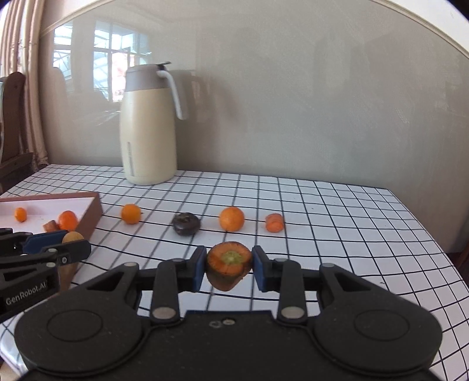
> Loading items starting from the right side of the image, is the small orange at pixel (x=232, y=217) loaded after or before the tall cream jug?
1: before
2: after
1: before
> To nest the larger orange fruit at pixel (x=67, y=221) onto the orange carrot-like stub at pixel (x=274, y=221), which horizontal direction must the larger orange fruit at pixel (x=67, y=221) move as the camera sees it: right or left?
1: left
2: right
2: right
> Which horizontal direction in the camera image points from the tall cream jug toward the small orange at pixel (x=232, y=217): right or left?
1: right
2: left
1: right
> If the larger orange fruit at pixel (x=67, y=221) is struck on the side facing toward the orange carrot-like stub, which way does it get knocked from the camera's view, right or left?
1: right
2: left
2: left
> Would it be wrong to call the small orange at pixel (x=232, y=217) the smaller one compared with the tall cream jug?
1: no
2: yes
1: no
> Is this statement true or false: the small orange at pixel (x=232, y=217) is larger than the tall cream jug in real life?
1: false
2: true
1: false
